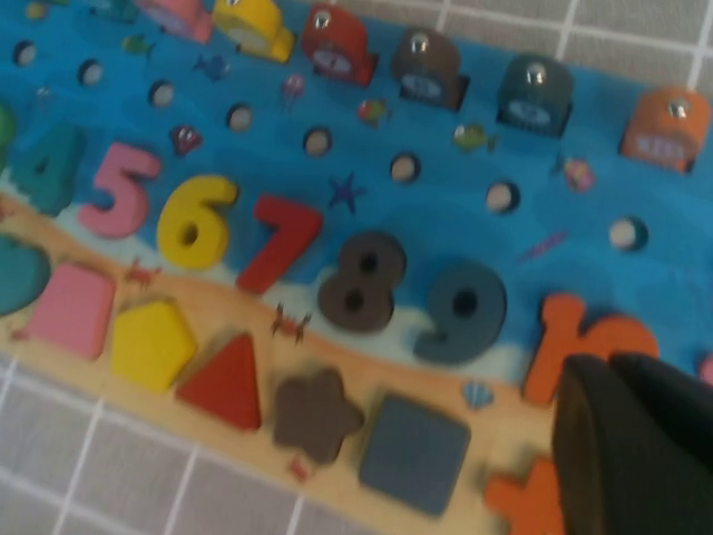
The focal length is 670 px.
(1) Is it the case that the surface at (84, 112) lies farther from the camera than the smooth orange dome at (665, 127)?
(A) No (B) Yes
Solution: B
(2) What's the distance between the smooth orange dome at (665, 127) and the surface at (89, 67)?
(A) 247 mm (B) 413 mm
Solution: A
(3) In this picture, how far from the camera is the surface at (142, 187)?
(A) 586 mm (B) 298 mm (C) 151 mm
Solution: B
(4) The surface at (364, 208) or the surface at (89, 67), farther from camera?
(A) the surface at (89, 67) (B) the surface at (364, 208)
Solution: A
(5) I want to know how far the surface at (513, 331) is from the camera.
(A) 482 mm (B) 939 mm (C) 127 mm (D) 248 mm
Solution: D
(6) Camera distance of the surface at (411, 472)?
(A) 717 mm (B) 249 mm (C) 355 mm (D) 504 mm
Solution: B
